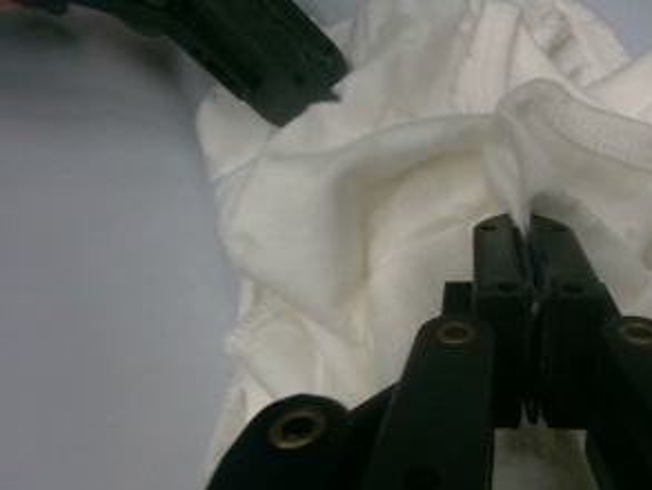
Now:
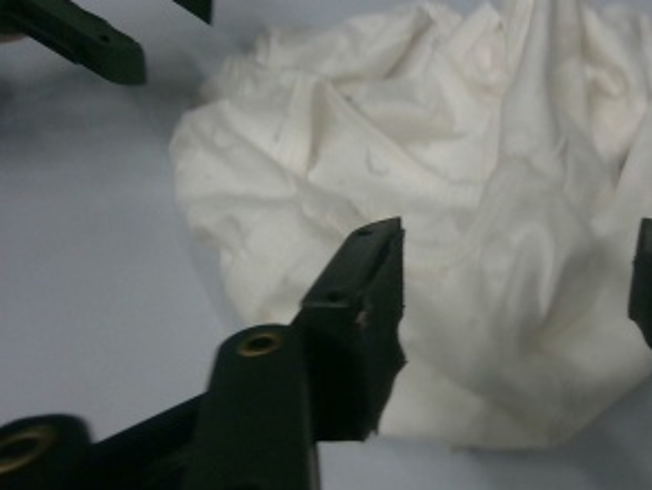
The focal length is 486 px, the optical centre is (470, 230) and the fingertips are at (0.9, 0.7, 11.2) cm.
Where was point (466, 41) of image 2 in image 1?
[645, 92]
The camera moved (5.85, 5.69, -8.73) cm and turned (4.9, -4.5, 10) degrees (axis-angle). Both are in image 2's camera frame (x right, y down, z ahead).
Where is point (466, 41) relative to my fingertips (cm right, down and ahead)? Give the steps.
Match in image 1: (645, 92)
Lens distortion: small
Corrected for the turn = (645, 92) rotated by (-4.9, 4.5, -10) degrees = (661, 101)
Shift in x = 661 - 466 = 195 px
Pixels from centre = 661 - 470 = 191 px
Depth = (focal length * move right - pixels from centre * move ahead) / shift = (486 * 5.85 - 191 * (-8.73)) / 195 = (2843.1 - (-1667.43)) / 195 = 4510.53 / 195 = 23.1 cm
Right of the camera = (x - centre x) * depth / focal length = (466 - 470) * 23.1 / 486 = -0.2 cm
Down from the camera = (y - centre y) * depth / focal length = (41 - 230) * 23.1 / 486 = -9.0 cm
Offset = (right, down, depth) - fingertips = (-0.2, -9.0, 23.1) - (0.9, 0.7, 11.2) = (-1.1, -9.7, 11.9) cm
Is that point where the fingertips would close? no
